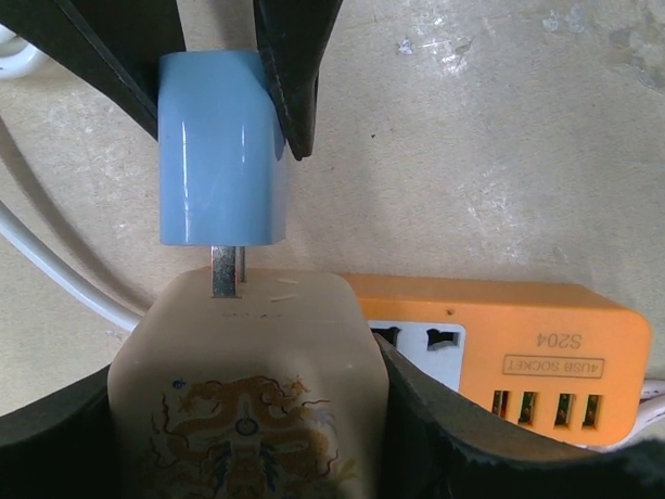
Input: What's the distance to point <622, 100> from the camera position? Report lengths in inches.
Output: 6.9
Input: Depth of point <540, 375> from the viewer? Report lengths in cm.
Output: 15.9
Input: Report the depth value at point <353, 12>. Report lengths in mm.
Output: 160
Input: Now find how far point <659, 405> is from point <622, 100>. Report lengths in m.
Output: 0.119
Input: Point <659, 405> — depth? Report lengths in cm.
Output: 19.3
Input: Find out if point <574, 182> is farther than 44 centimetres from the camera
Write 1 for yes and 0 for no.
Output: 0
